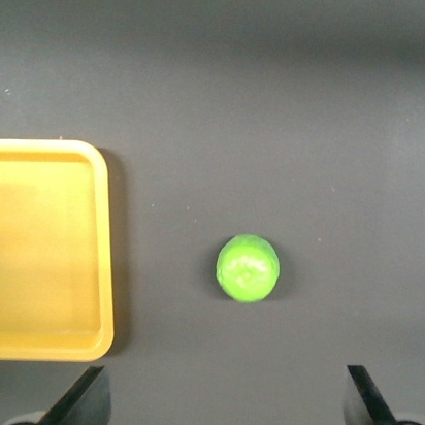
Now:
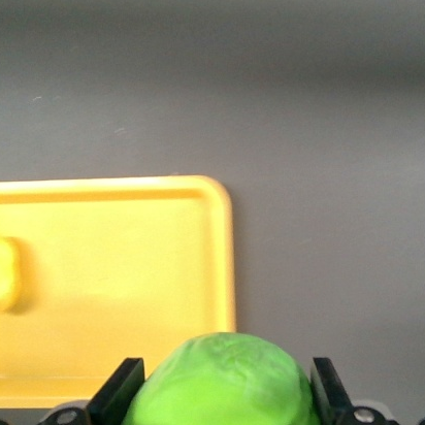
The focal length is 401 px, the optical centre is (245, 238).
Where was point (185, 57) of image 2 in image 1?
[70, 19]
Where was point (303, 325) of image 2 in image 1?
[183, 288]
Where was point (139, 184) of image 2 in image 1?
[21, 145]
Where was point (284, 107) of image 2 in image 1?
[168, 76]
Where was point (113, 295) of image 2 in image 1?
[3, 252]
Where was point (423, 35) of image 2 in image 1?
[307, 11]
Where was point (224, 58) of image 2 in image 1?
[109, 22]
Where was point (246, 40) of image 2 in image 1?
[131, 6]
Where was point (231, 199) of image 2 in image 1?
[115, 165]
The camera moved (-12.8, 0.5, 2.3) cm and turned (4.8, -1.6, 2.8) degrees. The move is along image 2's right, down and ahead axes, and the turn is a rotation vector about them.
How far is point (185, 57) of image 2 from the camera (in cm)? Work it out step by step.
In image 1: (70, 19)
Lens distortion: small
With the camera's turn undone = (70, 19) rotated by (-4.8, 1.6, -2.8) degrees = (81, 71)
Shift in x = 81 − 185 = -104 px
Pixels from centre = 81 − 245 = -164 px
Depth = (focal length × move right − pixels from centre × move ahead) / shift = (401 × (-12.8) − (-164) × 2.3) / (-104) = (-5132.8 − (-377.2)) / (-104) = -4755.6 / (-104) = 45.7 cm
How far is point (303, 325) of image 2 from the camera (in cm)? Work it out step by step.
In image 1: (183, 288)
Lens distortion: small
With the camera's turn undone = (183, 288) rotated by (-4.8, 1.6, -2.8) degrees = (197, 325)
Shift in x = 197 − 303 = -106 px
Pixels from centre = 197 − 245 = -48 px
Depth = (focal length × move right − pixels from centre × move ahead) / shift = (401 × (-12.8) − (-48) × 2.3) / (-106) = (-5132.8 − (-110.4)) / (-106) = -5022.4 / (-106) = 47.4 cm
